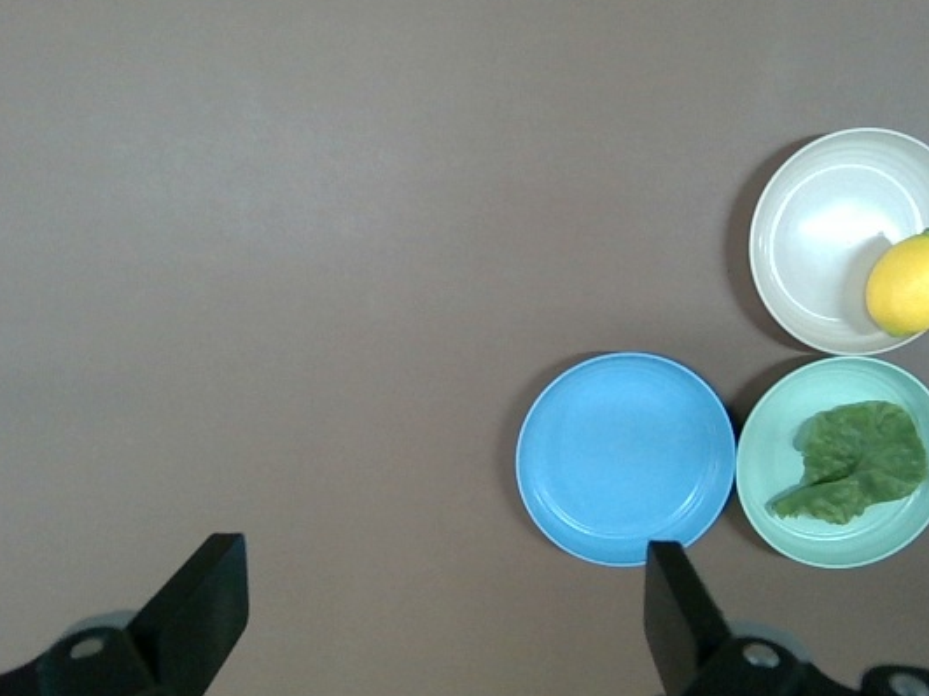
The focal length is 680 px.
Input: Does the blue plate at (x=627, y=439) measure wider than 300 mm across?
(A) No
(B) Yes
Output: A
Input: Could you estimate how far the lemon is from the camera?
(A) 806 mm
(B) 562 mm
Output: B
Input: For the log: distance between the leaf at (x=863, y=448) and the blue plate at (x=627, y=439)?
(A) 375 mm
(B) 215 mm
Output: B
